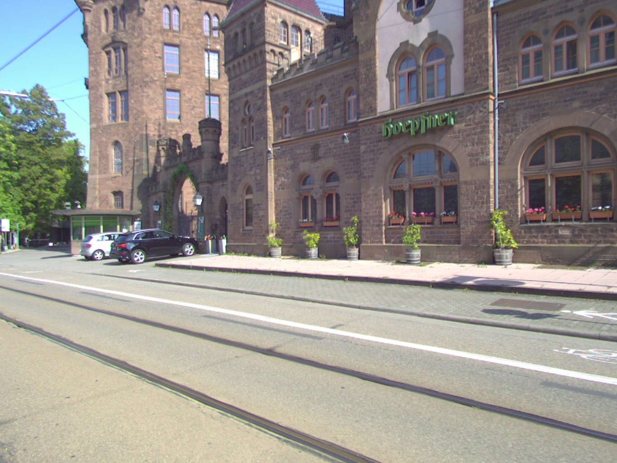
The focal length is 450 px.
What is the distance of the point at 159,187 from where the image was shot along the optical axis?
31199 mm

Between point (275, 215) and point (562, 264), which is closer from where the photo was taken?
point (562, 264)

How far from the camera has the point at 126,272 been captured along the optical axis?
65.8ft

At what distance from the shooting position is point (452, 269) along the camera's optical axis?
44.9 ft

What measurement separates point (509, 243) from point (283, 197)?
10421 mm

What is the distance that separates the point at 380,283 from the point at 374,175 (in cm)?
569

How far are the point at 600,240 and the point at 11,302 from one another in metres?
15.1

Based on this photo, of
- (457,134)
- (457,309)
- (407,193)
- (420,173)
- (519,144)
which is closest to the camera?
(457,309)

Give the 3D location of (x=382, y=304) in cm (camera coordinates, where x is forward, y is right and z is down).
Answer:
(970, 160, 153)

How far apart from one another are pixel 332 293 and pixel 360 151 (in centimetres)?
786

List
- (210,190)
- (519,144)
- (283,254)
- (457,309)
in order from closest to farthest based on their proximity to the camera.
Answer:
(457,309)
(519,144)
(283,254)
(210,190)

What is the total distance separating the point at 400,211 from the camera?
18.3 m

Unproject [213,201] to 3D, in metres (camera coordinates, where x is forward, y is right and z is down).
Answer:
(25.78, -5.39, -1.67)

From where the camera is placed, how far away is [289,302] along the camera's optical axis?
10.9 m

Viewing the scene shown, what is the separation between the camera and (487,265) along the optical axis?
1378cm

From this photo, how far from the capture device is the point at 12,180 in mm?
53957

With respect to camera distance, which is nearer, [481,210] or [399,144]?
[481,210]

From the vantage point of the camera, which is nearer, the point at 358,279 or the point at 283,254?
the point at 358,279

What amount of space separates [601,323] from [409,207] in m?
9.14

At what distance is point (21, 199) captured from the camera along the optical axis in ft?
185

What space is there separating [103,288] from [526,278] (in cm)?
1199

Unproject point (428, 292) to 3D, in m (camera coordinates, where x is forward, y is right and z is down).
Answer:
(10.86, 2.91, 1.45)

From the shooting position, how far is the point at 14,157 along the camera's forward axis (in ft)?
183
